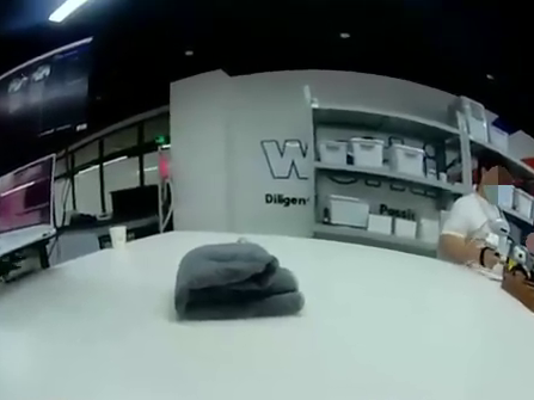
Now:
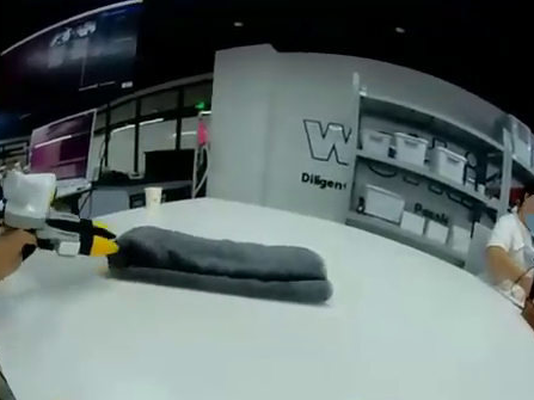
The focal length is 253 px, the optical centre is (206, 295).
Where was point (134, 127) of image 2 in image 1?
[98, 167]
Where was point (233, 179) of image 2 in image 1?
[199, 210]
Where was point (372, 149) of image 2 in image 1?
[330, 159]
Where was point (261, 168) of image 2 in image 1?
[224, 196]
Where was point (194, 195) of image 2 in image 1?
[162, 230]
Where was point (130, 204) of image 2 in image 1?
[100, 246]
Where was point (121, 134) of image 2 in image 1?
[86, 175]
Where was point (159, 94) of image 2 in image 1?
[120, 132]
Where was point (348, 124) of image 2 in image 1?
[304, 138]
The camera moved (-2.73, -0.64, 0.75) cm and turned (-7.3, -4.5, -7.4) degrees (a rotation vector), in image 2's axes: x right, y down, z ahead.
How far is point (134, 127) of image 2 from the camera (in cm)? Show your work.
Match in image 1: (98, 167)
Lens distortion: too large to triangulate
Depth ≈ 369.7 cm
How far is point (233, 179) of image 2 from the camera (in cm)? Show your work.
Match in image 1: (199, 210)
Lens distortion: too large to triangulate
Depth ≈ 271.5 cm
